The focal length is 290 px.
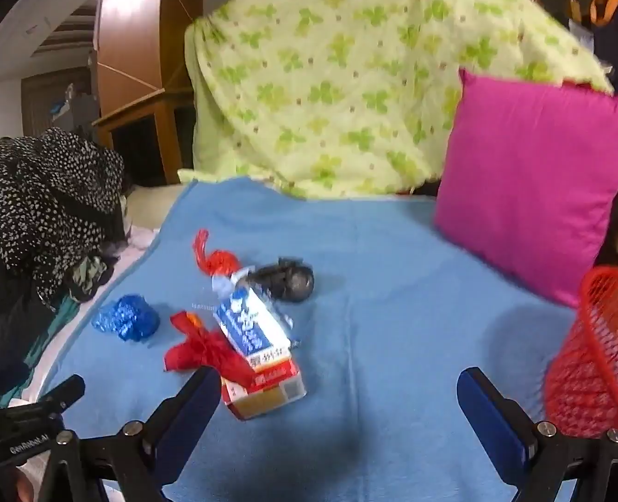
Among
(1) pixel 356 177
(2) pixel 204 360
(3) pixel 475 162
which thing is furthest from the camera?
(1) pixel 356 177

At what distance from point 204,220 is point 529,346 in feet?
2.456

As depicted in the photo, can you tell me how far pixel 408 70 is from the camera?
2.687 ft

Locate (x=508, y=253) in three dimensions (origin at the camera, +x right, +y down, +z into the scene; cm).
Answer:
(33.7, -0.4, 39.7)

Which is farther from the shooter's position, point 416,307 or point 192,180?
point 192,180

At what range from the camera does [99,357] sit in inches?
13.80

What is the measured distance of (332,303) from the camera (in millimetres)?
411

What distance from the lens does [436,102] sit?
2.420 ft

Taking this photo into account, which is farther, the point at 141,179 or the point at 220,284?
the point at 141,179

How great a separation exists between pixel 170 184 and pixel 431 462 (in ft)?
3.922

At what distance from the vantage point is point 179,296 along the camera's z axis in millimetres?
474

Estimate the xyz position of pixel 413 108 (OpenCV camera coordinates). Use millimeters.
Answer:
(346, -508, 859)

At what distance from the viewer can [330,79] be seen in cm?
93.7

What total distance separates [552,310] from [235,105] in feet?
3.657

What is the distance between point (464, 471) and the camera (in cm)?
17.7

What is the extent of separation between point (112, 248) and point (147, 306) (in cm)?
43.3

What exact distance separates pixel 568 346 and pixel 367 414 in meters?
0.243

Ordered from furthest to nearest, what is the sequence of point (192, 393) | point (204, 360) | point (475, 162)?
point (475, 162) → point (204, 360) → point (192, 393)

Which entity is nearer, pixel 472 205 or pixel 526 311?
pixel 526 311

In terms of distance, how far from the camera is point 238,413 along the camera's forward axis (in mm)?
240

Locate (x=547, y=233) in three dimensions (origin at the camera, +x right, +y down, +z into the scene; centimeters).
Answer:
(35.3, -3.8, 31.6)

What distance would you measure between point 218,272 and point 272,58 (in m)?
0.904

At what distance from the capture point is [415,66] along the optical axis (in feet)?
2.513
